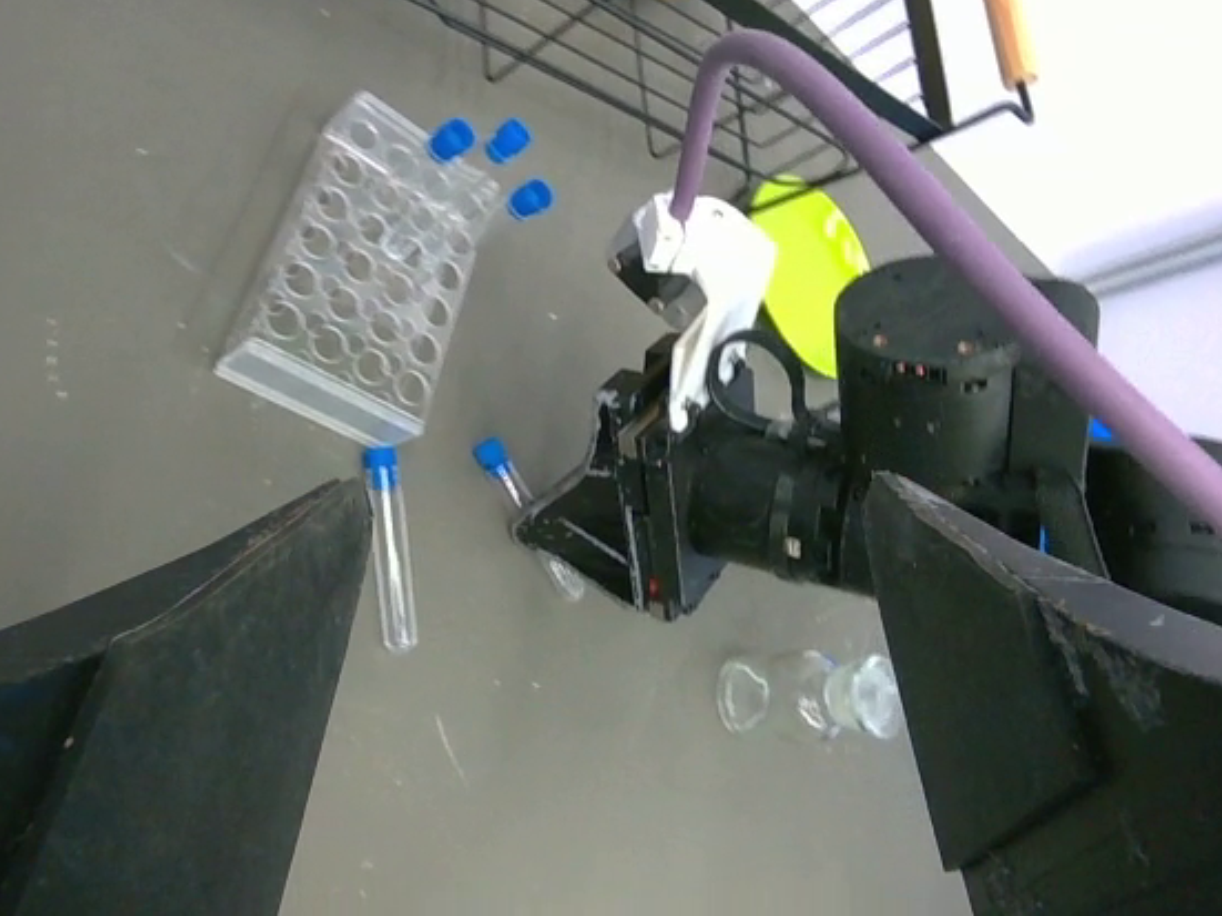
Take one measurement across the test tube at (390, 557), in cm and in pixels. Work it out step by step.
Actual size ≈ 8.3 cm
Endpoints: (379, 449), (401, 652)
Size in the image = sqrt((401 - 379)^2 + (652 - 449)^2) = 204 px
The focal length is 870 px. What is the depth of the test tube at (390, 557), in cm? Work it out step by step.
Depth = focal length * actual size / size in the image = 870 * 8.3 / 204 = 35.4 cm
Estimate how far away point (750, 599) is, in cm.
50.7
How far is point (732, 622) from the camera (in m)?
0.493
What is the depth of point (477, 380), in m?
0.415
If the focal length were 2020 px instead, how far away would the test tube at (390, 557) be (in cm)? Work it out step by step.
Depth = focal length * actual size / size in the image = 2020 * 8.3 / 204 = 82.2 cm
